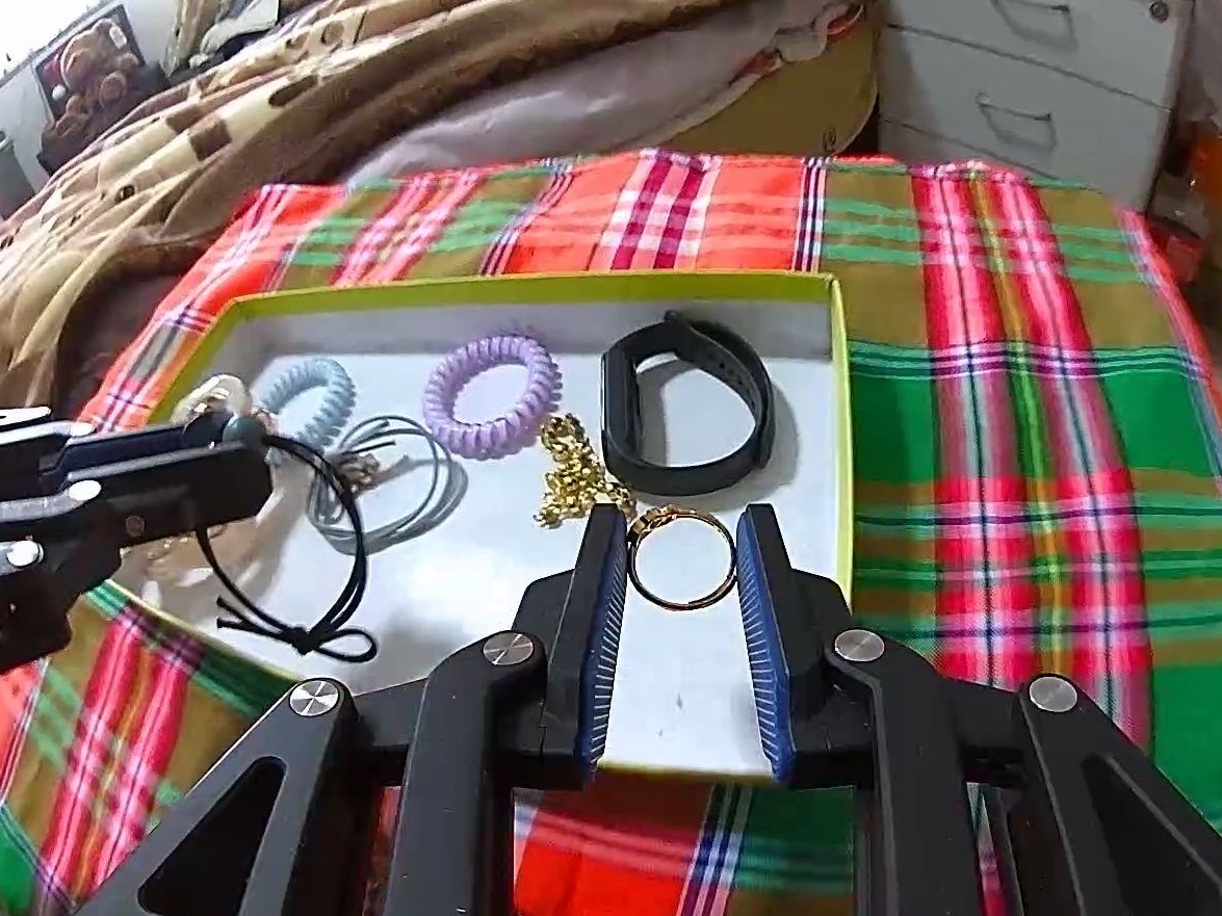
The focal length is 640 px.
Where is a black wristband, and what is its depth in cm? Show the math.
Location: (706, 345)
Opposite edges: (603, 405), (773, 405)
Size in pixels = 773 - 603 = 170 px
Physical size ~ 5.1 cm
Distance = focal length * physical size / size in pixels = 640 * 5.1 / 170 = 19.2 cm
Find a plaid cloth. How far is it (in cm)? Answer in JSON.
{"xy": [1058, 509], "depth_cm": 16.4}
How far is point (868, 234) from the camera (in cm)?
25.9
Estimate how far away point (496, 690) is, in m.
0.07
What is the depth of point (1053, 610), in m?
0.14
